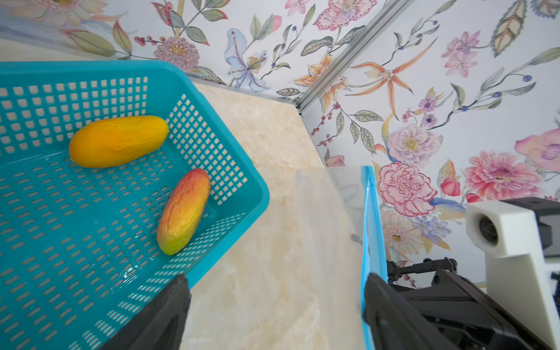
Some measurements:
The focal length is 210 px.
depth order the spot at pixel 125,158 vs the spot at pixel 350,92 - farther: The spot at pixel 350,92
measured depth of the spot at pixel 99,98: 26.1 cm
the spot at pixel 223,157 observed depth: 32.9 cm
